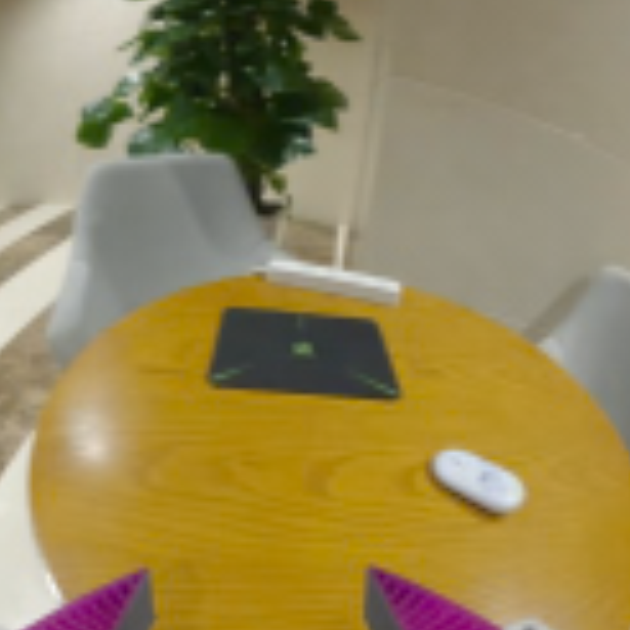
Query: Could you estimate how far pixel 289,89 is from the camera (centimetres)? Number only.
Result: 144.4
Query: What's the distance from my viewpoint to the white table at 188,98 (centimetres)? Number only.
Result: Can't see any white table.
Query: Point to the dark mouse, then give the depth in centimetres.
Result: Dark mouse not found.
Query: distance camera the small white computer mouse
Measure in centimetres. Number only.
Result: 42.3
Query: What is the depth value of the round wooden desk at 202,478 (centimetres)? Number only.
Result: 40.1
